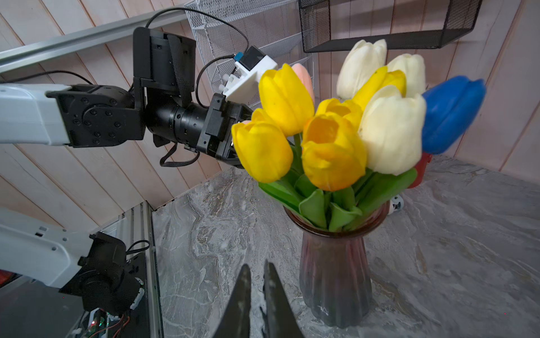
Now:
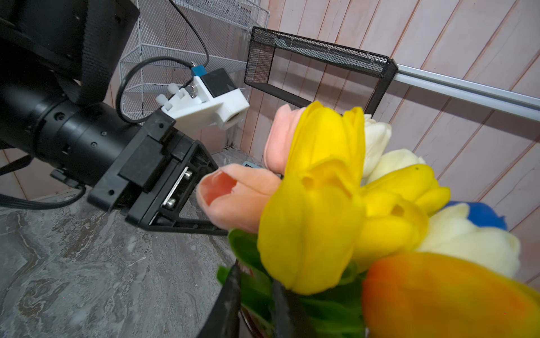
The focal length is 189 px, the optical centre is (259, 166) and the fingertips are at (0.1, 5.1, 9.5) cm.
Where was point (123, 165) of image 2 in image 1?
[206, 128]
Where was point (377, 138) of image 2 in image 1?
[362, 59]
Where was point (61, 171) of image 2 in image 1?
[187, 145]
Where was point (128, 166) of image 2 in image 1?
[208, 128]
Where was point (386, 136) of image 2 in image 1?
[374, 53]
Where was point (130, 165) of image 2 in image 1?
[209, 127]
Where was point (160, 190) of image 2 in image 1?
[228, 138]
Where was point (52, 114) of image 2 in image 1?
[176, 116]
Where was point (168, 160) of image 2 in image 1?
[228, 120]
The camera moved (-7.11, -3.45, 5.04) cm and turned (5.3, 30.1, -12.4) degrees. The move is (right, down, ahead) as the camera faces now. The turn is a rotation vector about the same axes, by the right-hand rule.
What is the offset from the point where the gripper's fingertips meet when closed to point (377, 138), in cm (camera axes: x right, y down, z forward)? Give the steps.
Match in image 1: (362, 59)
Lens distortion: small
Corrected for the turn = (362, 59) rotated by (-5.3, -30.1, 12.4) degrees = (268, 104)
Disparity in x = 268 - 377 = -109 px
Pixels from centre = 268 - 259 = 9 px
Depth = (focal length * move right - pixels from centre * move ahead) / disparity = (189 * (-7.11) - 9 * 5.04) / (-109) = (-1343.79 - 45.36) / (-109) = -1389.15 / (-109) = 12.7 cm
Right of the camera = (x - centre x) * depth / focal length = (377 - 259) * 12.7 / 189 = 7.9 cm
Down from the camera = (y - centre y) * depth / focal length = (138 - 166) * 12.7 / 189 = -1.9 cm
Offset = (right, down, depth) - fingertips = (7.9, -1.9, 12.7) - (0.1, 5.1, 9.5) = (7.8, -7.0, 3.2) cm
Is that point where the fingertips would close? no
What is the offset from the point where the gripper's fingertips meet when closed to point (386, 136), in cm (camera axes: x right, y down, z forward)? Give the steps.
Match in image 1: (374, 53)
Lens distortion: small
Corrected for the turn = (374, 53) rotated by (-5.3, -30.1, 12.4) degrees = (276, 104)
Disparity in x = 276 - 386 = -110 px
Pixels from centre = 276 - 259 = 17 px
Depth = (focal length * move right - pixels from centre * move ahead) / disparity = (189 * (-7.11) - 17 * 5.04) / (-110) = (-1343.79 - 85.68) / (-110) = -1429.47 / (-110) = 13.0 cm
Right of the camera = (x - centre x) * depth / focal length = (386 - 259) * 13.0 / 189 = 8.7 cm
Down from the camera = (y - centre y) * depth / focal length = (136 - 166) * 13.0 / 189 = -2.1 cm
Offset = (right, down, depth) - fingertips = (8.7, -2.1, 13.0) - (0.1, 5.1, 9.5) = (8.6, -7.2, 3.5) cm
Is that point where the fingertips would close? no
